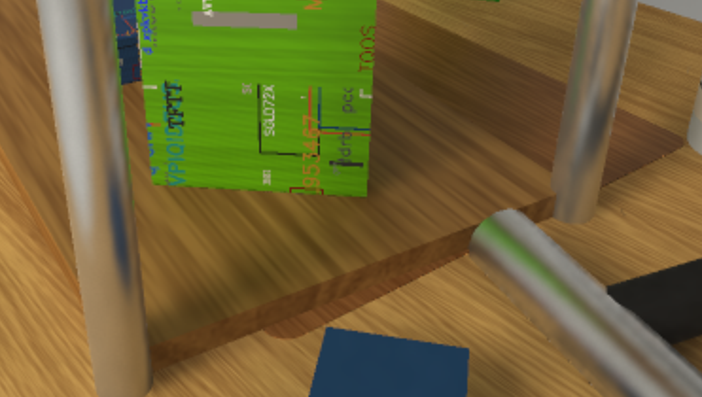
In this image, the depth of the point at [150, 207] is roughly 36.8cm.
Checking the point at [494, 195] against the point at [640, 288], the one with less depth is the point at [640, 288].
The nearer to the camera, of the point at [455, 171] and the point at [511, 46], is the point at [455, 171].
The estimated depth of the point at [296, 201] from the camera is 37.6cm.
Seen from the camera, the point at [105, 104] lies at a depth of 23.4cm.
